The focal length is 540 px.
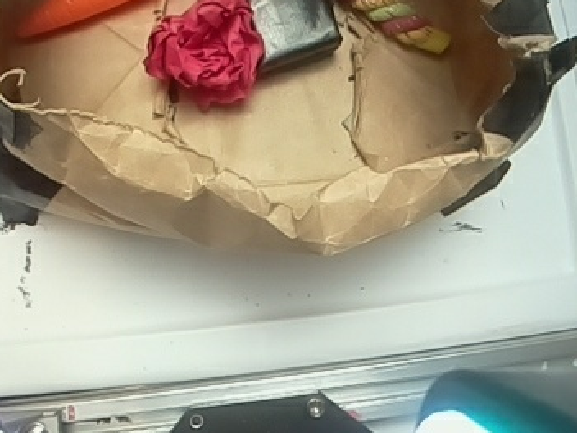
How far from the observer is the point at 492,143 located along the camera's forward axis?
0.657ft

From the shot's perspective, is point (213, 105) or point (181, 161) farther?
point (213, 105)

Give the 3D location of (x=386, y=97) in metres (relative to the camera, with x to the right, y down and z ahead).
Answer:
(0.053, -0.065, 0.309)

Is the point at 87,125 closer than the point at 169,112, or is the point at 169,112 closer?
the point at 87,125

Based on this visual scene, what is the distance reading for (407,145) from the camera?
1.005 ft

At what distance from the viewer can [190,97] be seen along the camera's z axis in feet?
0.950

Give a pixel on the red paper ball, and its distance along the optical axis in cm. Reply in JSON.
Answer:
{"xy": [205, 48], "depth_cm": 26.4}

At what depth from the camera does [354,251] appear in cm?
29.3

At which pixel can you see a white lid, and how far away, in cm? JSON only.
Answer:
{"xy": [241, 297], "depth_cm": 28.1}

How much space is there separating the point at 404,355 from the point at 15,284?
20.7cm

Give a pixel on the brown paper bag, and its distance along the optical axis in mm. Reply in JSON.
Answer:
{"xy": [241, 199], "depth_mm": 182}

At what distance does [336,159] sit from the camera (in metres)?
0.301

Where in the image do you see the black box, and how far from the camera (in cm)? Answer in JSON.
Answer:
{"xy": [294, 22], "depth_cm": 28.6}

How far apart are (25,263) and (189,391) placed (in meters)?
0.109

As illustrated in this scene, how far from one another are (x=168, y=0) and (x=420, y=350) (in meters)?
0.234

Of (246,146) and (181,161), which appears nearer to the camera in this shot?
(181,161)

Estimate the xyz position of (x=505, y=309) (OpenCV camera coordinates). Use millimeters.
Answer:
(115, 49, 302)

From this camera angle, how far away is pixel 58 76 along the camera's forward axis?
0.929 feet

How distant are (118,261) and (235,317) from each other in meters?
0.068

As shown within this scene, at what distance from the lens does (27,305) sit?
265 millimetres

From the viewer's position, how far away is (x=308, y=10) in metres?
0.288
